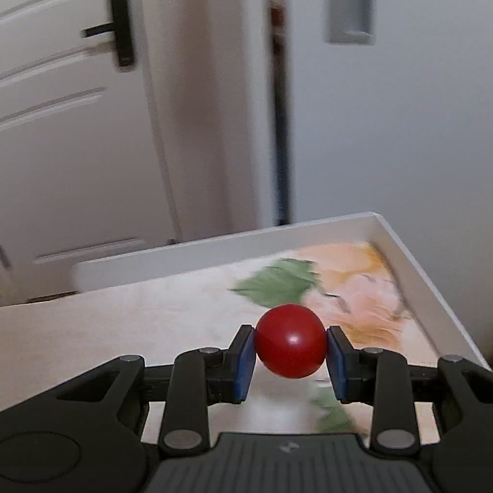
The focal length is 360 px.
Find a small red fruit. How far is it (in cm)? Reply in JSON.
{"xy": [290, 347], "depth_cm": 12.7}
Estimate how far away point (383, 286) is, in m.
0.290
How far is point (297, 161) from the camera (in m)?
0.352
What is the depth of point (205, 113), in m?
1.058
